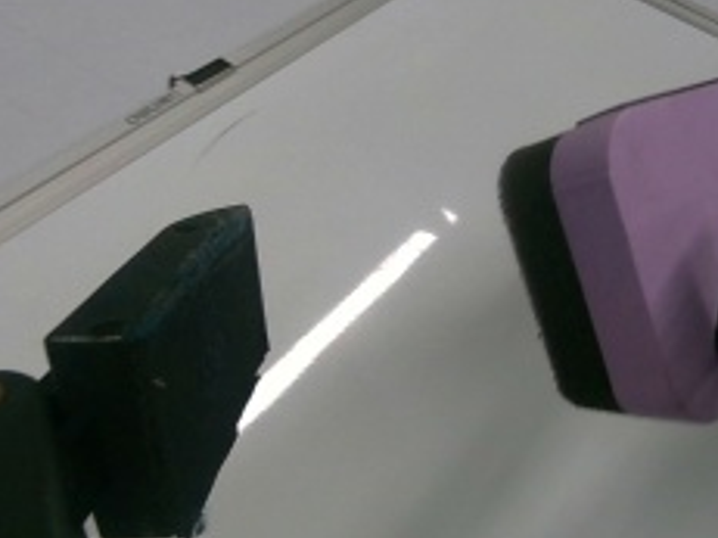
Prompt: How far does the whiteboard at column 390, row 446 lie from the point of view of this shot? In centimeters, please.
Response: approximately 18.3 cm

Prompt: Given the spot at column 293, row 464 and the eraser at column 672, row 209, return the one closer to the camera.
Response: the eraser at column 672, row 209

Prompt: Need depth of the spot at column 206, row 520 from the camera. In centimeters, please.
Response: approximately 17.0 cm

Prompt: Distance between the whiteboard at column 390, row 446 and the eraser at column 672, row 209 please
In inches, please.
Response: approximately 4.3 in

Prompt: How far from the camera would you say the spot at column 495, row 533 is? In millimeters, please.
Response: approximately 168 mm

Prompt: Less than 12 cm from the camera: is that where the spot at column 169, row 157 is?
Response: no

